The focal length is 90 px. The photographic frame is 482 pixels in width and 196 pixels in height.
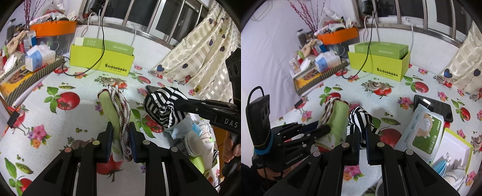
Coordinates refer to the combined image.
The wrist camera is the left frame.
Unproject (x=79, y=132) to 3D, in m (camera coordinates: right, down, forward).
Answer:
(-0.082, 0.064, 0.168)

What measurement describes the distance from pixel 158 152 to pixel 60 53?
606 mm

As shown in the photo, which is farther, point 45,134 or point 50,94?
point 50,94

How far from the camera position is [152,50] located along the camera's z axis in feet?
1.53

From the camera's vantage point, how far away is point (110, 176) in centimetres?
12.1

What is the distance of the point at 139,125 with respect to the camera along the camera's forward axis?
0.736ft

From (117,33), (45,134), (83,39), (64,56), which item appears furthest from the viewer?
(117,33)

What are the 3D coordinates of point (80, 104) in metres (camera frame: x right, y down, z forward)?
(-0.101, 0.007, 0.221)

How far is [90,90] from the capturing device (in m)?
0.27

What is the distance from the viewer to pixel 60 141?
14.0cm

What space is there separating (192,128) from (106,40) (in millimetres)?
411

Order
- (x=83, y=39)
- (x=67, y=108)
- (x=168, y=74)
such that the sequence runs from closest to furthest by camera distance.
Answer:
1. (x=67, y=108)
2. (x=83, y=39)
3. (x=168, y=74)

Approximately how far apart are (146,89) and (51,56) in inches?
17.85

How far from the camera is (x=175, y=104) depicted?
12.6 centimetres

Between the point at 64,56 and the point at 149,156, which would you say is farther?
the point at 64,56

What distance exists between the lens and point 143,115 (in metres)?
0.26

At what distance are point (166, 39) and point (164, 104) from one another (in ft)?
1.89

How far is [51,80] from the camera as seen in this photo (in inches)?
9.69

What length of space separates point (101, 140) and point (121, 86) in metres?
0.26

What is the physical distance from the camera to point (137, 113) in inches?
10.02

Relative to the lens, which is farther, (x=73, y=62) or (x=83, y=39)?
(x=73, y=62)

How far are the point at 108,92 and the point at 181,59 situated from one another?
0.55 m

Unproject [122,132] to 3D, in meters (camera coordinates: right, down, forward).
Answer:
(0.003, 0.037, 0.105)
